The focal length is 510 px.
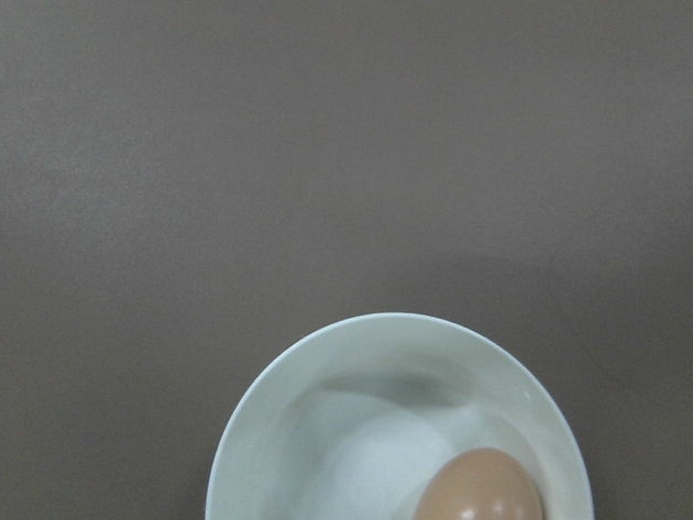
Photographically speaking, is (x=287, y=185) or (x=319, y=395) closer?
(x=319, y=395)

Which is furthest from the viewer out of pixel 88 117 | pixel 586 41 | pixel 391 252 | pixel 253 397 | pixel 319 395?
pixel 586 41

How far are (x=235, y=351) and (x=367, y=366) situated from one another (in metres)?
0.056

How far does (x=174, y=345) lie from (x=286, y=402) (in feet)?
0.184

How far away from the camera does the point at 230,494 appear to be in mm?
169

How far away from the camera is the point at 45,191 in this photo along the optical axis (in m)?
0.239

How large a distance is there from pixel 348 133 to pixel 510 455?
0.163 m

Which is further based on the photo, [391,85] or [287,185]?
[391,85]

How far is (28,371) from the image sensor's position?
8.26 inches

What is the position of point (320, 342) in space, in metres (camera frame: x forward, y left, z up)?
(0.188, 0.010, -0.030)

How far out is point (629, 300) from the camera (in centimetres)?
23.0

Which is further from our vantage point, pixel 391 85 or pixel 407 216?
pixel 391 85

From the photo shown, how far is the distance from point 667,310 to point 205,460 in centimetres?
20.9

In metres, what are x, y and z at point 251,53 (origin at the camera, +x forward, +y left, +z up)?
(0.271, 0.050, 0.109)

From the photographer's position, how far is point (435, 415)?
0.678ft

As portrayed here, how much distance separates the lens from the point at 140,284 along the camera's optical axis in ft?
0.737

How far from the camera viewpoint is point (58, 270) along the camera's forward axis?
0.226 metres

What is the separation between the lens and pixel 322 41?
276mm

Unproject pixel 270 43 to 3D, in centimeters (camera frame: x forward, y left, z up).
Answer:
(27.4, 4.1, 11.6)

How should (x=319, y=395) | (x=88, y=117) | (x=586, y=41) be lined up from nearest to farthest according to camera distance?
1. (x=319, y=395)
2. (x=88, y=117)
3. (x=586, y=41)

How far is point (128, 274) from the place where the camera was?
22.6 centimetres

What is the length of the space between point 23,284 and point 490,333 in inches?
8.06

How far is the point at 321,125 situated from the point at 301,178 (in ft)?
0.103
